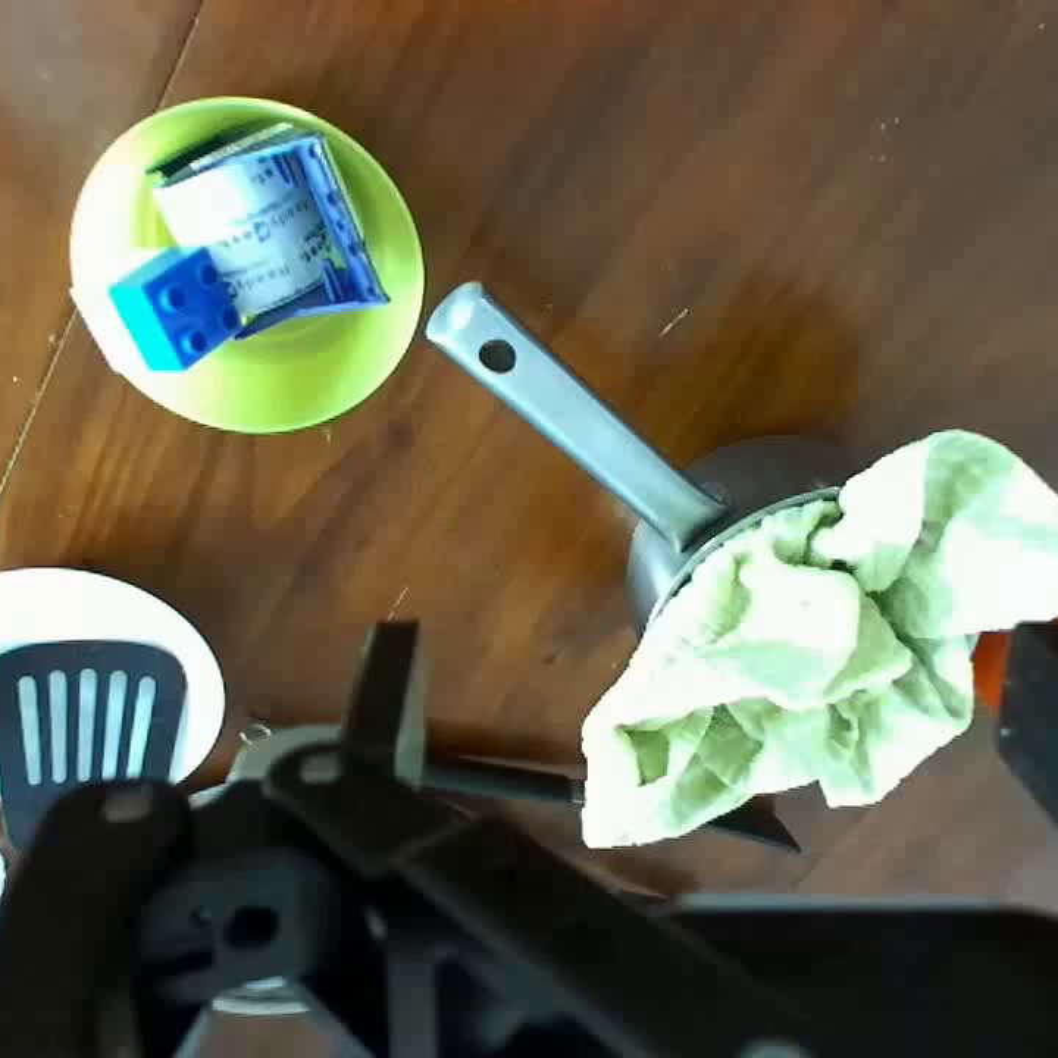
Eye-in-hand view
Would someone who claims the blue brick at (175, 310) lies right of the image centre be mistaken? yes
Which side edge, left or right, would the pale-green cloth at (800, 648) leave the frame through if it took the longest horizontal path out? left
